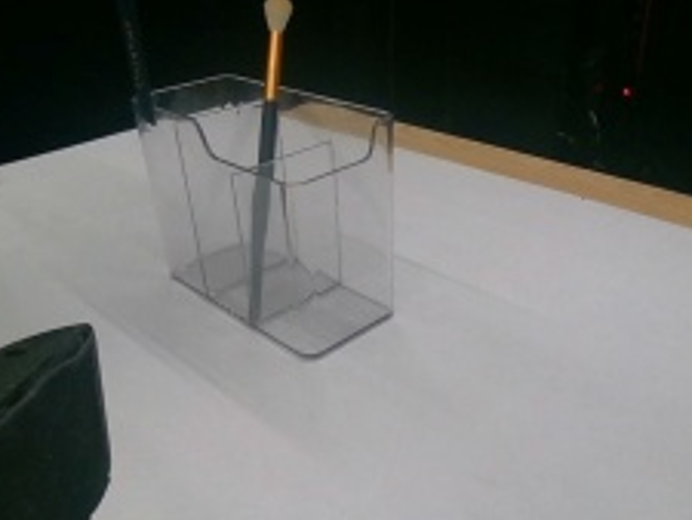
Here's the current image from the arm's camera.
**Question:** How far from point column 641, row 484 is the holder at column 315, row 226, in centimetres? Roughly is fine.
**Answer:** I get 16 centimetres.

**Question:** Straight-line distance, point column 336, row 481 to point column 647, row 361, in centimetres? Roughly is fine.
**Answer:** Estimated: 15 centimetres.

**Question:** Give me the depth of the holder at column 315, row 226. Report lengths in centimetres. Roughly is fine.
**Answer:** Around 28 centimetres.

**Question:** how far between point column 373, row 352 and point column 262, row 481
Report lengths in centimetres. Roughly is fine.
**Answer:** Roughly 9 centimetres.

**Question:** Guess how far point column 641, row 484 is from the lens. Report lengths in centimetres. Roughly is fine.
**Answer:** Point column 641, row 484 sits about 23 centimetres away.

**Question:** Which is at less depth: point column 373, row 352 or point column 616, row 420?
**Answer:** It looks like point column 616, row 420 is nearer.

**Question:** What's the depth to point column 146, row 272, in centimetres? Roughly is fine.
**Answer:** Its depth is about 39 centimetres.

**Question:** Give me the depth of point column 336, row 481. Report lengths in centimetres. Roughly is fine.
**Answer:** 24 centimetres from the camera.

